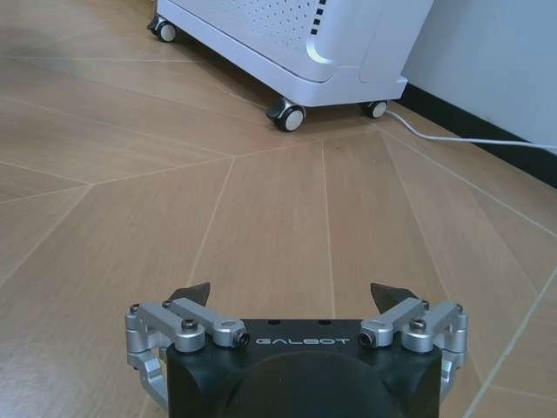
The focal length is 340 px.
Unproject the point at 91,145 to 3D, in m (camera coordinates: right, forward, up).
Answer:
(-0.241, 0.451, 0.087)

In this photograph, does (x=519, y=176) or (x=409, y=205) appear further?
(x=519, y=176)

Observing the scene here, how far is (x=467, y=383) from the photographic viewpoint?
30.2 centimetres

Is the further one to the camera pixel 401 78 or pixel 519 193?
pixel 401 78

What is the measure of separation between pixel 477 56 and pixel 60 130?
2.849 feet

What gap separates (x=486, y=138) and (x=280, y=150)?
55.4 cm

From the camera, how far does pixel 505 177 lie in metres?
0.715

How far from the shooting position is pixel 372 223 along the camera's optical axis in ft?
1.525

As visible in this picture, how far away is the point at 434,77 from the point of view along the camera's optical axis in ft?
2.848

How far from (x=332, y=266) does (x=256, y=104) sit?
0.436 metres

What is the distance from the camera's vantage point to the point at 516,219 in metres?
0.580

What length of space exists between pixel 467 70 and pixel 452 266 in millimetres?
604

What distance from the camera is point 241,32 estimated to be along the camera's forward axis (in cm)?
63.7

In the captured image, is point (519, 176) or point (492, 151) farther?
point (492, 151)

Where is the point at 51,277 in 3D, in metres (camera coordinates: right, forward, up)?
(-0.189, 0.288, -0.057)

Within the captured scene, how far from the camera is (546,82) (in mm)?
706

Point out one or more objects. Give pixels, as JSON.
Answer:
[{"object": "white cable", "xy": [470, 140]}]

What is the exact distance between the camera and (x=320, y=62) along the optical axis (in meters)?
0.540
